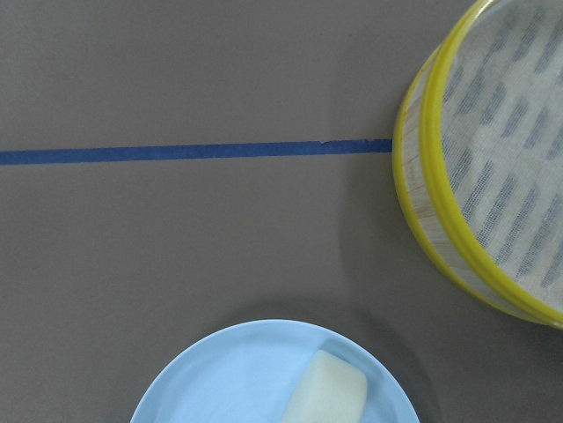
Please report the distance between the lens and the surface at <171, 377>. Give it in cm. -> ~25.4 centimeters.
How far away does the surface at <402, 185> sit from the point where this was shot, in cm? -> ~26.6 centimeters.
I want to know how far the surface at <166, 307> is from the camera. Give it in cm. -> ~27.4 centimeters.
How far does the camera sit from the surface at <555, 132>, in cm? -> ~25.8 centimeters.
